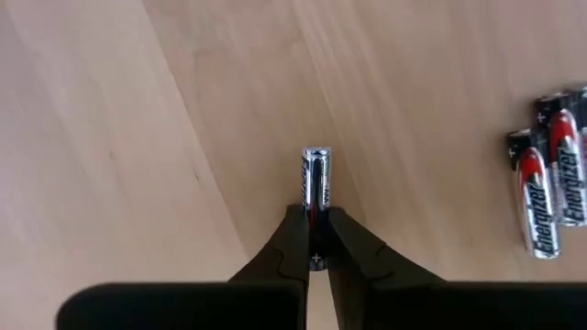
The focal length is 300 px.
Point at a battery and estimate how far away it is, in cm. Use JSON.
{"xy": [526, 140], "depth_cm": 8.1}
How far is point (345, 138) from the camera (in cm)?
8.8
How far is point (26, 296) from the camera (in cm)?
10.3
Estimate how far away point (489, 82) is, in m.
0.084
